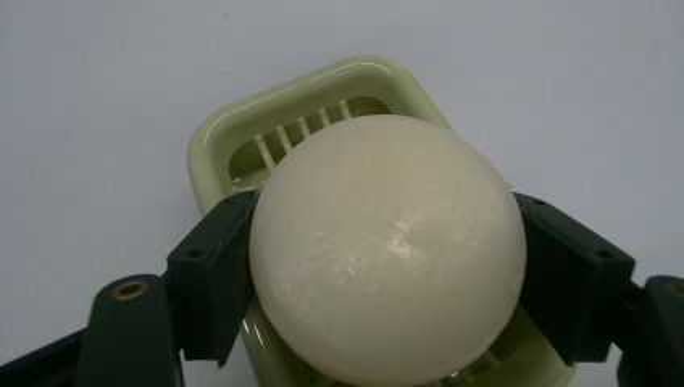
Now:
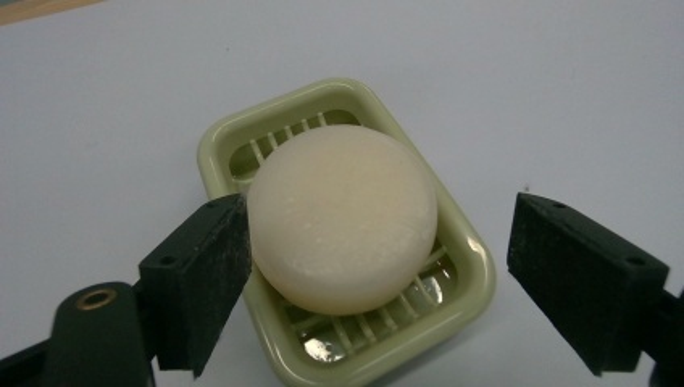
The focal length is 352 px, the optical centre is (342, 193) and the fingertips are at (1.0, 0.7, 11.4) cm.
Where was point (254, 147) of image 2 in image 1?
[260, 144]
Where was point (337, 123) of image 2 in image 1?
[365, 113]
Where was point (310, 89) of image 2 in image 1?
[330, 71]
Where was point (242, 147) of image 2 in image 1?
[245, 144]
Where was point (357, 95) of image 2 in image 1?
[389, 78]
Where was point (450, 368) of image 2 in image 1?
out of view
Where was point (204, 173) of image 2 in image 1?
[194, 175]
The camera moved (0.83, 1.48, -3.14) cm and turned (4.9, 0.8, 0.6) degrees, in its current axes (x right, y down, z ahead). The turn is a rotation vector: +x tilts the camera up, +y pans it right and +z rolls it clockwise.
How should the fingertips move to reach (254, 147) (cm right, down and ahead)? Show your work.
Match in image 1: (260, 144)
Lens distortion: small
With the camera's turn undone = (260, 144) rotated by (-4.9, -0.8, -0.6) degrees = (255, 175)
Shift in y = 175 - 147 = 28 px
Pixels from centre = 175 - 193 = -18 px
Depth = (focal length * move down - pixels from centre * move ahead) / shift = (352 * 1.48 - (-18) * (-3.14)) / 28 = (520.96 - 56.52) / 28 = 464.44 / 28 = 16.6 cm
Right of the camera = (x - centre x) * depth / focal length = (254 - 342) * 16.6 / 352 = -4.2 cm
Down from the camera = (y - centre y) * depth / focal length = (147 - 193) * 16.6 / 352 = -2.2 cm
From the fingertips = (right, down, depth) - fingertips = (-4.2, -2.2, 16.6) - (1.0, 0.7, 11.4) = (-5.2, -2.9, 5.2) cm
Between the fingers? no
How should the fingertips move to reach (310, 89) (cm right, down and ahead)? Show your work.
Match in image 1: (330, 71)
Lens distortion: small
With the camera's turn undone = (330, 71) rotated by (-4.9, -0.8, -0.6) degrees = (324, 104)
Shift in y = 104 - 89 = 15 px
Pixels from centre = 104 - 193 = -89 px
Depth = (focal length * move down - pixels from centre * move ahead) / shift = (352 * 1.48 - (-89) * (-3.14)) / 15 = (520.96 - 279.46) / 15 = 241.5 / 15 = 16.1 cm
Right of the camera = (x - centre x) * depth / focal length = (310 - 342) * 16.1 / 352 = -1.5 cm
Down from the camera = (y - centre y) * depth / focal length = (89 - 193) * 16.1 / 352 = -4.8 cm
From the fingertips = (right, down, depth) - fingertips = (-1.5, -4.8, 16.1) - (1.0, 0.7, 11.4) = (-2.5, -5.5, 4.7) cm
Between the fingers? no
